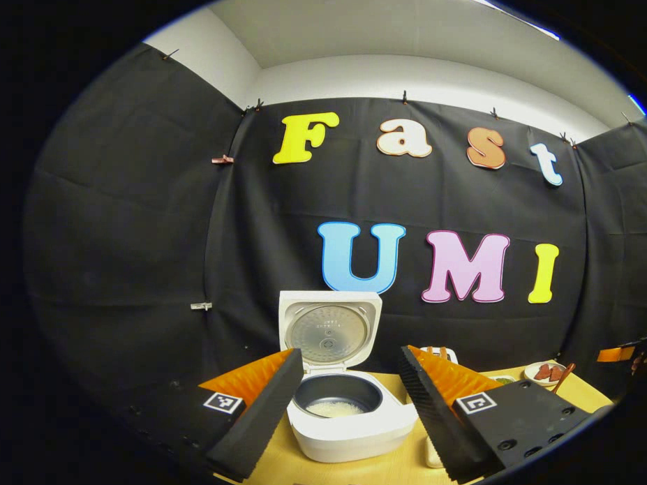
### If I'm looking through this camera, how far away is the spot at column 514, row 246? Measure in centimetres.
Its depth is about 64.6 cm.

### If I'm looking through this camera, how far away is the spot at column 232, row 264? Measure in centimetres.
Its depth is about 91.9 cm.

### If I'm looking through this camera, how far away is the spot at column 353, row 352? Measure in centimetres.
Its depth is about 51.3 cm.

